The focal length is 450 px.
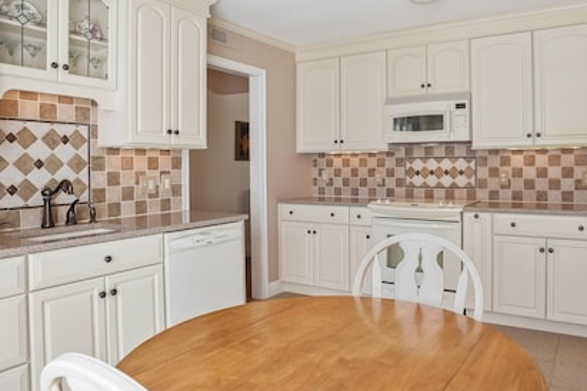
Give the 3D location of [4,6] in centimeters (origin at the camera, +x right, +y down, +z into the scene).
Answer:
(-144, -96, 243)

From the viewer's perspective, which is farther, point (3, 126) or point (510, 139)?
point (510, 139)

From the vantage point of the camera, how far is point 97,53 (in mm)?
2826

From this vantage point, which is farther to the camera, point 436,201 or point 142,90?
point 436,201

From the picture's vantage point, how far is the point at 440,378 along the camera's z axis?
1054 mm

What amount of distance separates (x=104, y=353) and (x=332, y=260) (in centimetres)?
213

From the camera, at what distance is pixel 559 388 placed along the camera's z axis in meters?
2.44

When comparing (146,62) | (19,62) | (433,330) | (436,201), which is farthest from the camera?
(436,201)

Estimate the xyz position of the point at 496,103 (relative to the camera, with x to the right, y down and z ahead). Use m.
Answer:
(1.65, -0.75, 3.47)

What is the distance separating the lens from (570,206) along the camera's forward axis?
3.43 metres

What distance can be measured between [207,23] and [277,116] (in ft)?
3.70

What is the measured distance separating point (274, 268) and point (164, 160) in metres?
1.57

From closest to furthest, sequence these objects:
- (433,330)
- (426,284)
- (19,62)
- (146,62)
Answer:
(433,330), (426,284), (19,62), (146,62)

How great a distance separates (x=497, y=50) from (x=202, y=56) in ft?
7.57

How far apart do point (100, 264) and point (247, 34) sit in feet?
7.95

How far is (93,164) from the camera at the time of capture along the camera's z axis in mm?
3083

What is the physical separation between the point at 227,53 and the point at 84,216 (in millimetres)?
1735

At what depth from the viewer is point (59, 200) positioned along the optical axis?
291 centimetres

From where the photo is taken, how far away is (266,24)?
12.6 feet

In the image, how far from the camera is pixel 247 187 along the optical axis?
6.28 metres

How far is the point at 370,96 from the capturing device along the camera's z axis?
4153mm

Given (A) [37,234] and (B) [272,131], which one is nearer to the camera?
(A) [37,234]

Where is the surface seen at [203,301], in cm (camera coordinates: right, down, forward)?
(-56, 68, 306)
